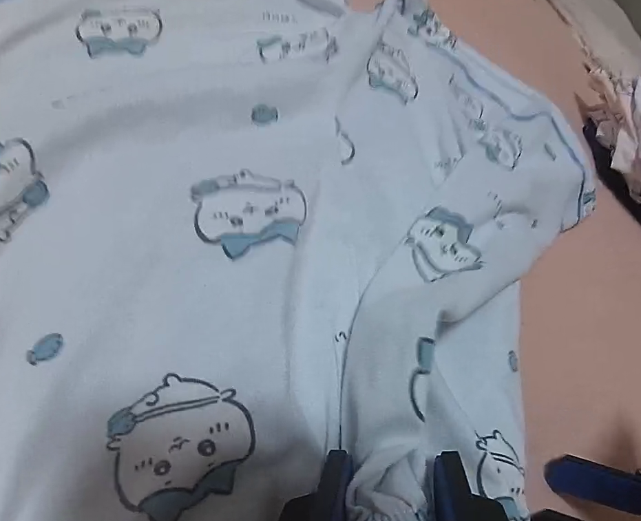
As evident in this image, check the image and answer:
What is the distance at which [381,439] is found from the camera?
11.5cm

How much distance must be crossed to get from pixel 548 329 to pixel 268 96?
0.667 feet

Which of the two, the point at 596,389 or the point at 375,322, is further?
the point at 596,389

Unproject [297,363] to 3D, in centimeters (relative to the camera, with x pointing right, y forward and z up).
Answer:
(-0.7, 12.9, -3.2)

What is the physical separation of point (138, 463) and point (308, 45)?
20.9cm

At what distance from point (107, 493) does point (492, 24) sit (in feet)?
1.716

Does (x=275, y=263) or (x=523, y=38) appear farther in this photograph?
(x=523, y=38)

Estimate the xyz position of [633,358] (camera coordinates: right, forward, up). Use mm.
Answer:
(250, 270, -69)

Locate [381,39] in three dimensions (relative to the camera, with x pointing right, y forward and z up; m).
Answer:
(0.032, 0.247, 0.144)

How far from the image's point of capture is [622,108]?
36.4 cm

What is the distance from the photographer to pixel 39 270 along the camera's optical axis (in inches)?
4.49

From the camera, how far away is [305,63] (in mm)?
205

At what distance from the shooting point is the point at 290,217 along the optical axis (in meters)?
0.158

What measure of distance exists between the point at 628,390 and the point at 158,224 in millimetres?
327

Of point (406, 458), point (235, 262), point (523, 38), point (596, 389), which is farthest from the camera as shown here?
point (523, 38)

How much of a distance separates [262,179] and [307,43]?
105 mm

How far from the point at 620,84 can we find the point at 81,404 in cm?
56.5

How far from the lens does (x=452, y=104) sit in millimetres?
252

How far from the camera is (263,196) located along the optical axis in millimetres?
158

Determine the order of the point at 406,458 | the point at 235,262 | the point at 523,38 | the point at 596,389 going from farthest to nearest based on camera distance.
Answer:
the point at 523,38 → the point at 596,389 → the point at 235,262 → the point at 406,458

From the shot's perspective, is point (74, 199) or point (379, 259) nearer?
point (74, 199)

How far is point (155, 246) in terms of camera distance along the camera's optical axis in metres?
0.130

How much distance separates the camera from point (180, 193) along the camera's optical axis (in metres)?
0.147
